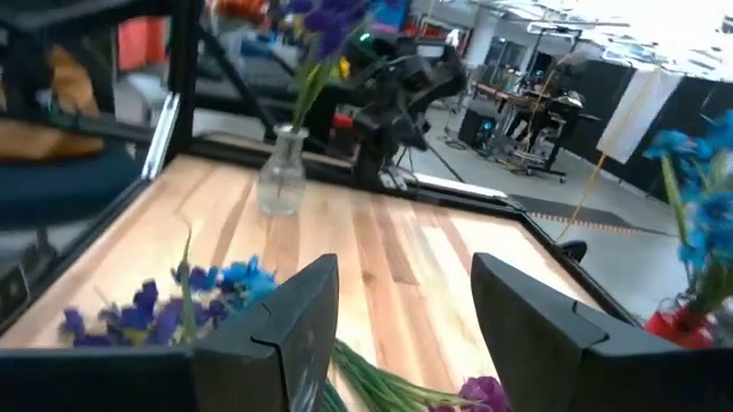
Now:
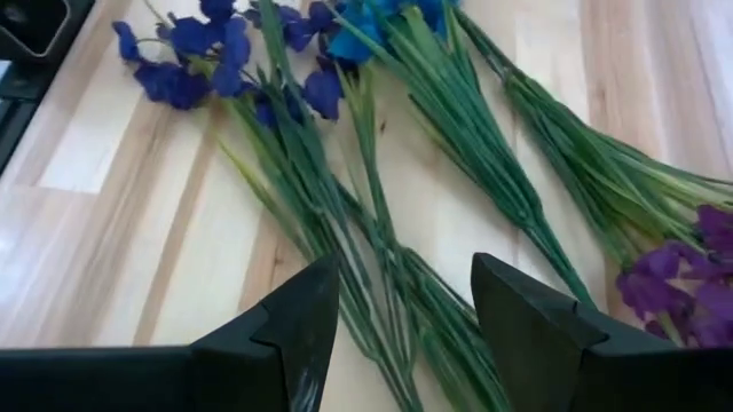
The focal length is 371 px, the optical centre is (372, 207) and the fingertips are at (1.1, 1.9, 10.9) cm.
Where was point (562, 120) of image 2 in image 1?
[357, 361]
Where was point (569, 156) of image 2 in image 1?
[363, 382]
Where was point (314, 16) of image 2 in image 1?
[211, 307]
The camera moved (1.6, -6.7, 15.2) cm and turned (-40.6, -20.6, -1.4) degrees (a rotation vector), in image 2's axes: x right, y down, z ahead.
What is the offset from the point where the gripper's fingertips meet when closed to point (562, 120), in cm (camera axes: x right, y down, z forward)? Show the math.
In image 1: (357, 361)
Lens distortion: small
Corrected for the turn = (357, 361) rotated by (40.6, 20.6, 1.4) degrees = (499, 85)
Shift in x = 499 - 562 = -63 px
Pixels from centre = 499 - 372 = 127 px
Depth = (focal length * move right - pixels from centre * move ahead) / shift = (371 * 1.6 - 127 * 15.2) / (-63) = (593.6 - 1930.4) / (-63) = -1336.8 / (-63) = 21.2 cm
Right of the camera = (x - centre x) * depth / focal length = (562 - 372) * 21.2 / 371 = 10.9 cm
Down from the camera = (y - centre y) * depth / focal length = (120 - 207) * 21.2 / 371 = -5.0 cm
From the fingertips = (right, down, depth) - fingertips = (10.9, -5.0, 21.2) - (1.1, 1.9, 10.9) = (9.8, -6.9, 10.3) cm
Is that point where the fingertips would close? no
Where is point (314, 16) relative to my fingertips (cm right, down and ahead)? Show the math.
In image 1: (211, 307)
Lens distortion: small
Corrected for the turn = (211, 307) rotated by (40.6, 20.6, 1.4) degrees = (354, 27)
Shift in x = 354 - 314 = 40 px
Pixels from centre = 354 - 372 = -18 px
Depth = (focal length * move right - pixels from centre * move ahead) / shift = (371 * 1.6 - (-18) * 15.2) / 40 = (593.6 - (-273.6)) / 40 = 867.2 / 40 = 21.7 cm
Right of the camera: about -3.5 cm
Down from the camera: about -11.3 cm
From the fingertips = (right, down, depth) - fingertips = (-3.5, -11.3, 21.7) - (1.1, 1.9, 10.9) = (-4.6, -13.2, 10.8) cm
Is that point where the fingertips would close? no
